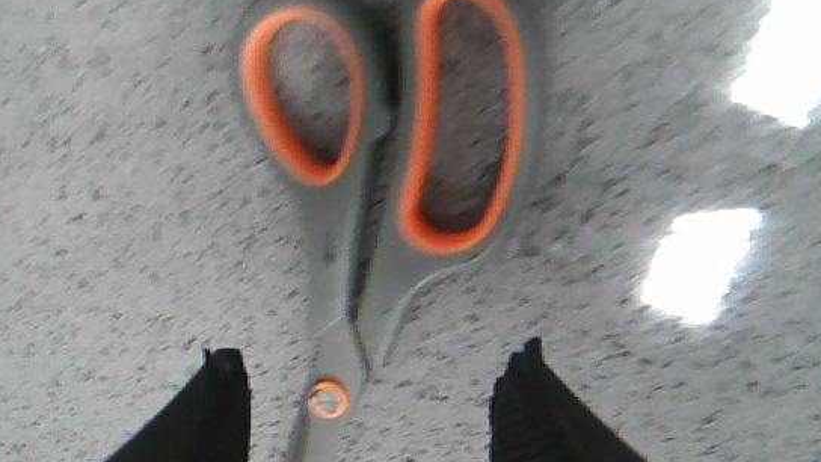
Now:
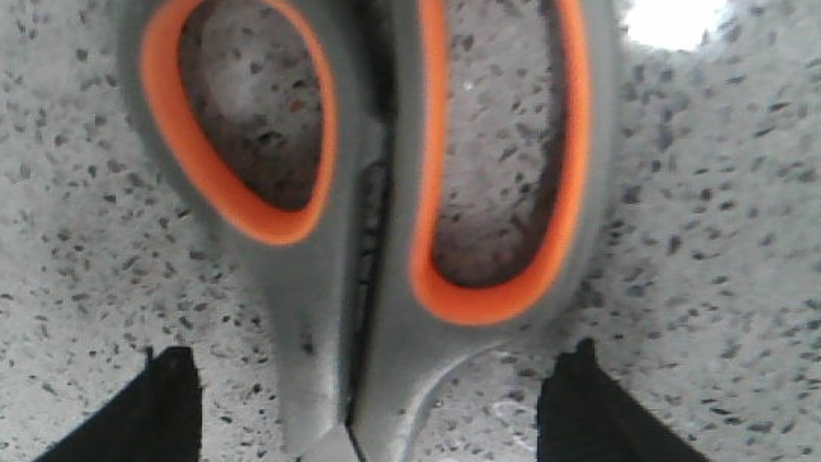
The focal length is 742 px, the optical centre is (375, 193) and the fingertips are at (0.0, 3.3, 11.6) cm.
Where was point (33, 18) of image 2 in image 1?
[180, 23]
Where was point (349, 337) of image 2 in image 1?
[358, 256]
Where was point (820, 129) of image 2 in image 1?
[685, 146]
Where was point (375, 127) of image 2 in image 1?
[386, 111]
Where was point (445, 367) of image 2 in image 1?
[420, 281]
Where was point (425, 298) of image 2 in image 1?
[408, 231]
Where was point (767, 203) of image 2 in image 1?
[649, 193]
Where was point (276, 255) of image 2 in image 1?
[314, 192]
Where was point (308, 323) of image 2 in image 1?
[330, 240]
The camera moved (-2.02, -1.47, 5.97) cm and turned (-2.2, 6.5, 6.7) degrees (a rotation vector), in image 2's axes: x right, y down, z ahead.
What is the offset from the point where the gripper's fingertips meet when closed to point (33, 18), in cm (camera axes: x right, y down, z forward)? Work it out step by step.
In image 1: (180, 23)
Lens distortion: small
Corrected for the turn = (180, 23) rotated by (2.2, -6.5, -6.7) degrees = (63, 16)
Disparity in x = 63 - 33 = 30 px
Pixels from centre = 63 - 375 = -312 px
Depth = (focal length × move right - pixels from centre × move ahead) / disparity = (742 × (-2.02) - (-312) × 5.97) / 30 = (-1498.84 - (-1862.64)) / 30 = 363.8 / 30 = 12.1 cm
Right of the camera = (x - centre x) × depth / focal length = (33 - 375) × 12.1 / 742 = -5.6 cm
Down from the camera = (y - centre y) × depth / focal length = (18 - 193) × 12.1 / 742 = -2.9 cm
Offset = (right, down, depth) - fingertips = (-5.6, -2.9, 12.1) - (0.0, 3.3, 11.6) = (-5.6, -6.2, 0.5) cm
Is that point where the fingertips would close? no
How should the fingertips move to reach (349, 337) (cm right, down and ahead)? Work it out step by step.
In image 1: (358, 256)
Lens distortion: small
Corrected for the turn = (358, 256) rotated by (2.2, -6.5, -6.7) degrees = (279, 234)
Disparity in y = 234 - 337 = -103 px
Pixels from centre = 234 - 193 = 41 px
Depth = (focal length × move down - pixels from centre × move ahead) / disparity = (742 × (-1.47) - 41 × 5.97) / (-103) = (-1090.74 - 244.77) / (-103) = -1335.51 / (-103) = 13.0 cm
Right of the camera = (x - centre x) × depth / focal length = (349 - 375) × 13.0 / 742 = -0.5 cm
Down from the camera = (y - centre y) × depth / focal length = (337 - 193) × 13.0 / 742 = 2.5 cm
Offset = (right, down, depth) - fingertips = (-0.5, 2.5, 13.0) - (0.0, 3.3, 11.6) = (-0.5, -0.8, 1.4) cm
Is that point where the fingertips would close? no
